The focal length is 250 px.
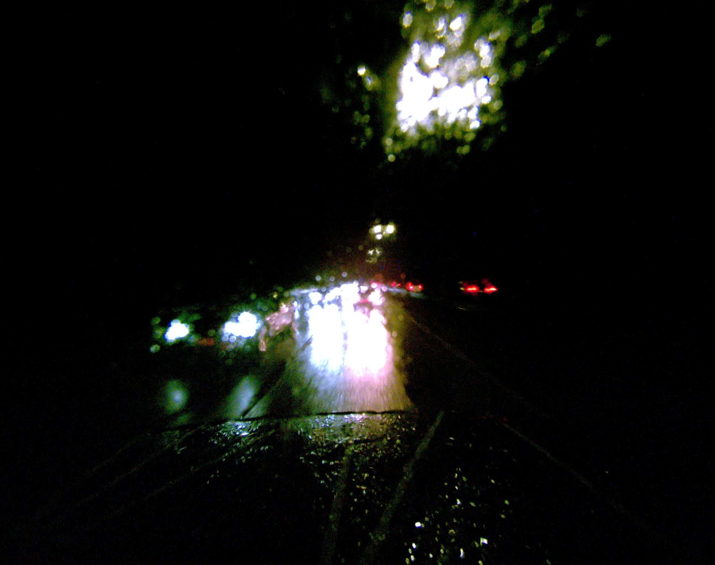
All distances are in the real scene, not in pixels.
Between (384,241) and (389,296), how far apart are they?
17.1 m

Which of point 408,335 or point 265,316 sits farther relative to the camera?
point 408,335

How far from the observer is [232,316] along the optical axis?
6.04 m

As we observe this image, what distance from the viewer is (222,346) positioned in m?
5.00

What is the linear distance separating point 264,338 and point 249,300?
5.04 feet

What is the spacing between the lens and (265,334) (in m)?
6.04

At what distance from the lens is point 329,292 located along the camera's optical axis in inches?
797

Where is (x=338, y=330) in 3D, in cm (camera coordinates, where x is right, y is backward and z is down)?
(-73, -880, 159)

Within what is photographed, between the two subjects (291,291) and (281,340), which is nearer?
(281,340)

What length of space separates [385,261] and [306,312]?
90.9 feet

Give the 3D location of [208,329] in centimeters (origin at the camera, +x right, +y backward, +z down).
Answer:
(-321, -535, 94)

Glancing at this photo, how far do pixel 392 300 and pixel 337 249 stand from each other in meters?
44.9

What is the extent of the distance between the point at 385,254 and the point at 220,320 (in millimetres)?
37181

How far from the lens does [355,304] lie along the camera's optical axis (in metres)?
15.5

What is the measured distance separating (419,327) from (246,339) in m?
5.96

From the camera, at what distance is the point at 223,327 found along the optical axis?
5.20 metres

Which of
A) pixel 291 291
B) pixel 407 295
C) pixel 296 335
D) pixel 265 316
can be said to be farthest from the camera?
pixel 291 291

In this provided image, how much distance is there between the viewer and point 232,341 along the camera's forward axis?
17.2 ft

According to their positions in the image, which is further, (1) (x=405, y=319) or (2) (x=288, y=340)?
(1) (x=405, y=319)

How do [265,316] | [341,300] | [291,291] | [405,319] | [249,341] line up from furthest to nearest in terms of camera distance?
[291,291]
[341,300]
[405,319]
[265,316]
[249,341]

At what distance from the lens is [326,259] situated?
200ft

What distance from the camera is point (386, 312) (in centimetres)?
1347

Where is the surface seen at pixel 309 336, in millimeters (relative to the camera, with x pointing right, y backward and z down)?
(-1572, -8071, 1653)
